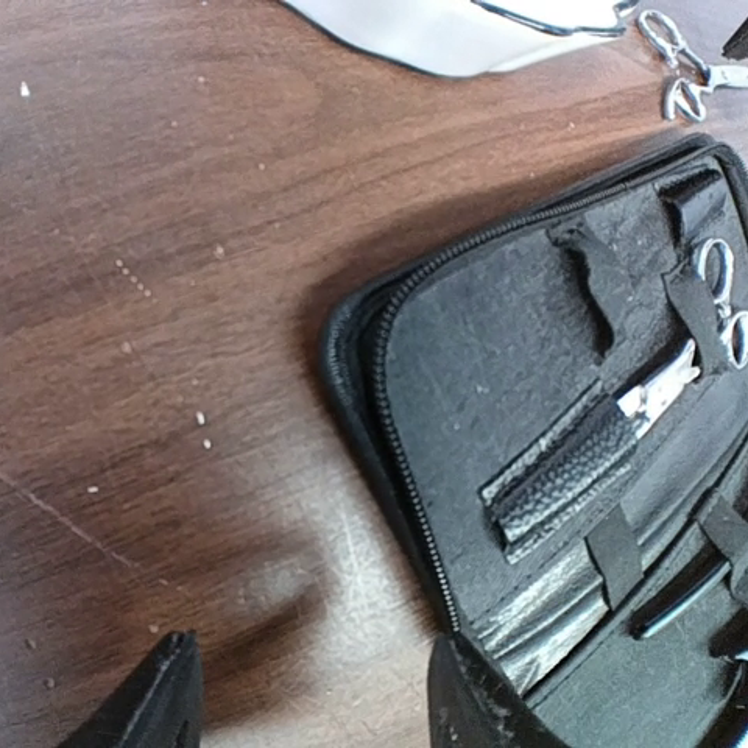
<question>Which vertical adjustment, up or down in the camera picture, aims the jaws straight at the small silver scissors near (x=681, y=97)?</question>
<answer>up</answer>
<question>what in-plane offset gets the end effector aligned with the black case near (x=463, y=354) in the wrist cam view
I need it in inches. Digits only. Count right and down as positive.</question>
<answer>1.4, -1.7</answer>
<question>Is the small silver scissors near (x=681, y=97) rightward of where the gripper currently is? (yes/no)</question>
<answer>yes</answer>
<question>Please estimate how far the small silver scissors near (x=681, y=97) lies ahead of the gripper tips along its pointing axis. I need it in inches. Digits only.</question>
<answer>6.5</answer>
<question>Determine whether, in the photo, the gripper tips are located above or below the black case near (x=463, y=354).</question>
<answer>below</answer>
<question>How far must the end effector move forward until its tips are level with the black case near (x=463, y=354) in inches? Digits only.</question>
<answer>2.1</answer>
